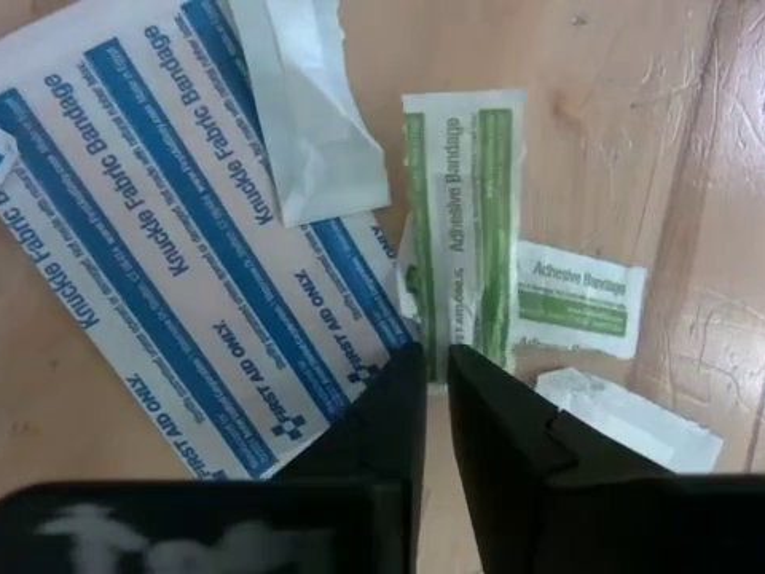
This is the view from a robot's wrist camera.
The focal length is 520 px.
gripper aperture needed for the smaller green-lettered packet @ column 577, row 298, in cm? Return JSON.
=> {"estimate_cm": 2.1}
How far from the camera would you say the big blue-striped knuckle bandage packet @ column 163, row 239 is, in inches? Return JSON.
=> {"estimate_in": 3.5}
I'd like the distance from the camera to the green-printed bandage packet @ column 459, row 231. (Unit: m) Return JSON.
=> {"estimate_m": 0.105}
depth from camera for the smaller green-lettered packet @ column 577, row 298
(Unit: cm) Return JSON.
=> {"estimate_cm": 11.5}
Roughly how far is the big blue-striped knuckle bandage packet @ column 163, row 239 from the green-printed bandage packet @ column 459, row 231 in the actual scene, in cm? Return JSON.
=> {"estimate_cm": 5.5}
